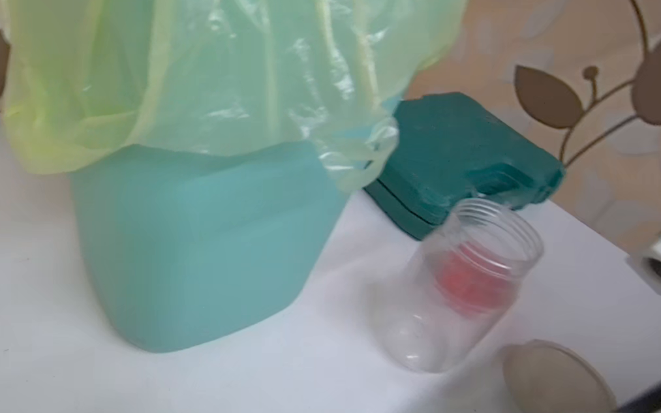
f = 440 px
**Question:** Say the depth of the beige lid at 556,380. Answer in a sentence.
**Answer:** The estimated depth of the beige lid at 556,380 from the camera is 41.9cm.

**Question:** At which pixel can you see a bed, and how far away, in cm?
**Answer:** I don't see a bed.

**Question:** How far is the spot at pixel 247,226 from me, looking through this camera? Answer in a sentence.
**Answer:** The distance between the camera and the spot at pixel 247,226 comes out to 25.2cm.

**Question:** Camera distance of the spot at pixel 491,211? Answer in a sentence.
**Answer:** In camera coordinates, the spot at pixel 491,211 has a depth of 35.7cm.

